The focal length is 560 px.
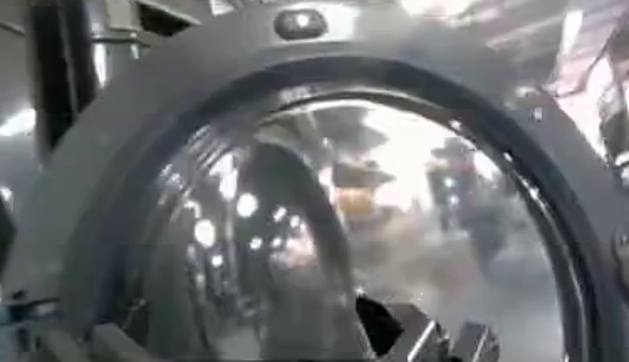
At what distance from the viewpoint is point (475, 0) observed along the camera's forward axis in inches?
250.44

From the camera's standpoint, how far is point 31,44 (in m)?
0.489

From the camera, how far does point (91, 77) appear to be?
541 millimetres

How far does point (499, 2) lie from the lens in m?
6.292

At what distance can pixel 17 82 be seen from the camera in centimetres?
45.7

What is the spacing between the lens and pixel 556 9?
6342 millimetres
